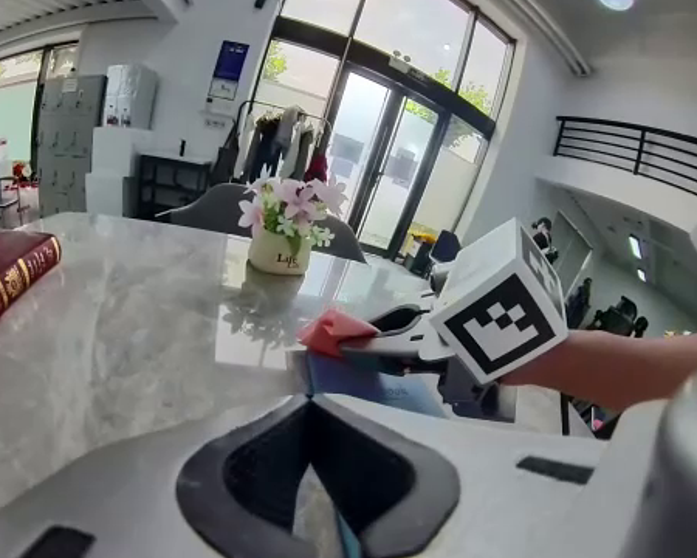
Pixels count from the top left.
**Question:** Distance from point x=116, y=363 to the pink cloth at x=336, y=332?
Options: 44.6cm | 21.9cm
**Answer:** 21.9cm

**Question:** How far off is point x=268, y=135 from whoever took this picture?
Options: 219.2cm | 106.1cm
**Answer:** 219.2cm

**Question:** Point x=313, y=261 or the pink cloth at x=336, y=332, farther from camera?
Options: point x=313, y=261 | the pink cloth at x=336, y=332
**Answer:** point x=313, y=261

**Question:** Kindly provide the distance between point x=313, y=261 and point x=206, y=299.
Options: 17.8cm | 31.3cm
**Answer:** 31.3cm

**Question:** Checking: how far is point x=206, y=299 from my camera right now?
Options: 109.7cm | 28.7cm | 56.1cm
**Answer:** 28.7cm

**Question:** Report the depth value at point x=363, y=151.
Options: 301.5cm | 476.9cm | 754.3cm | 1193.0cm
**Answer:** 301.5cm

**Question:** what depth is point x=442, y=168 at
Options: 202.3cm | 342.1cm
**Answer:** 342.1cm

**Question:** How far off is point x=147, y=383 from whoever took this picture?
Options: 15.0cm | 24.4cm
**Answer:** 15.0cm

